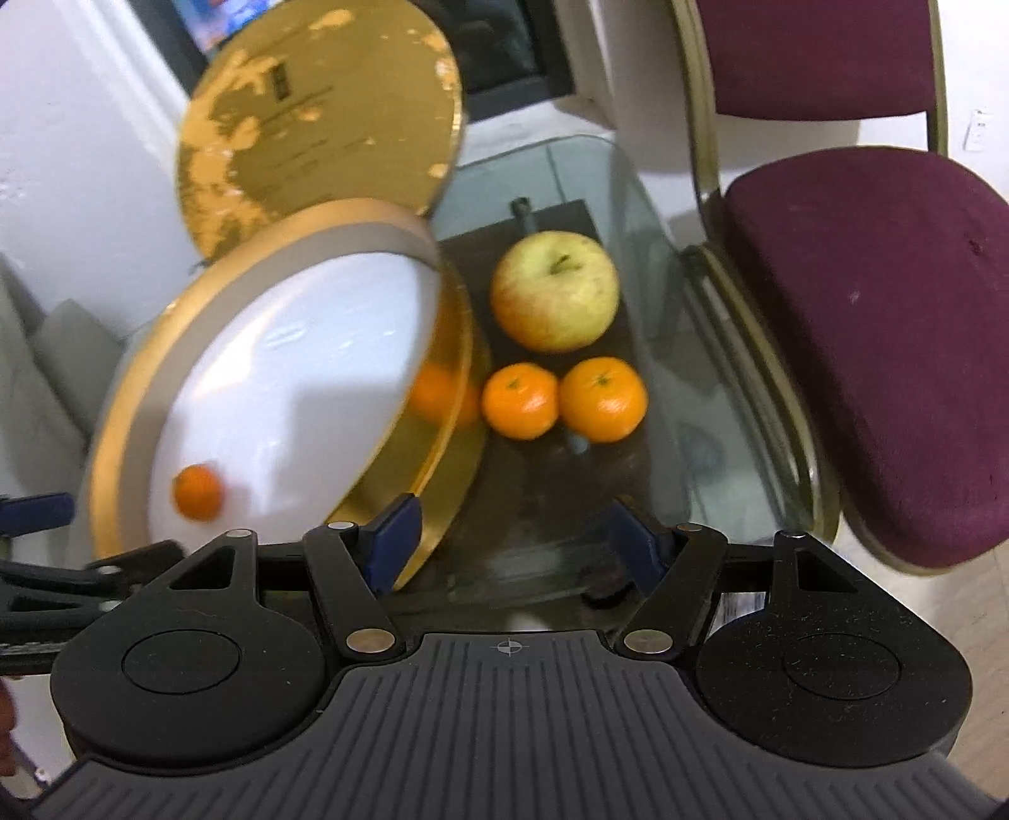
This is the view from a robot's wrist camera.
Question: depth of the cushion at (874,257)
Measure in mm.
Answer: Somewhere near 277 millimetres.

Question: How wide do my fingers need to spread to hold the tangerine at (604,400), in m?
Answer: About 0.048 metres, judging by the image.

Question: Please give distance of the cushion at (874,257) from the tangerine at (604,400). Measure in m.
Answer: Straight line: 0.260 metres.

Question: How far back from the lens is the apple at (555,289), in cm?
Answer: About 26.4 centimetres.

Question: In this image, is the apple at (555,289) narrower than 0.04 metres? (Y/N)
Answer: N

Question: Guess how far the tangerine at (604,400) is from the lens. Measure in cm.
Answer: Somewhere near 24.6 centimetres.

